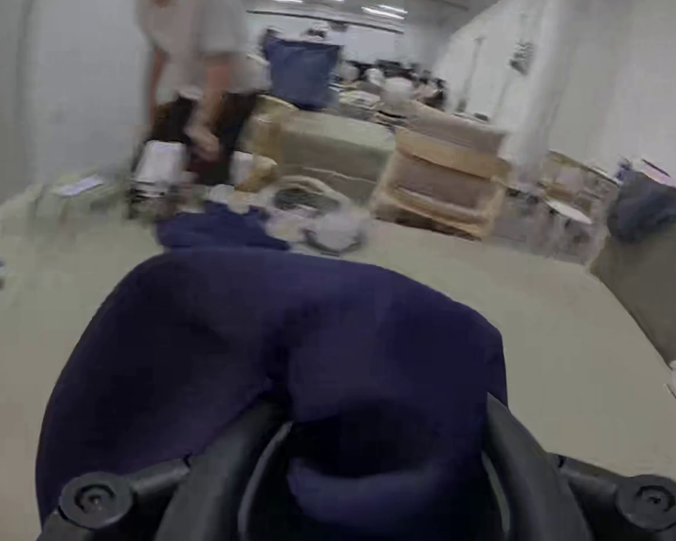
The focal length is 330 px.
Estimate the true distance between the point at <517, 21> and the point at <523, 364>. Report lengths in m. No need to be exact. Around 4.9 m, point to point.
What is the distance between the camera and the point at <517, 21>? Report lengths in m. No need to be exact. I'd estimate 3.1 m.
depth check: the point at <575, 104> beyond the point at <144, 56>? Yes.
What is the depth value of the point at <520, 240>? Report lengths in m. No need to be exact. It's 2.3 m away.
The point at <520, 240> is how far from the point at <575, 137>? Report lengths in m. No need to be exact. Looks like 1.7 m.
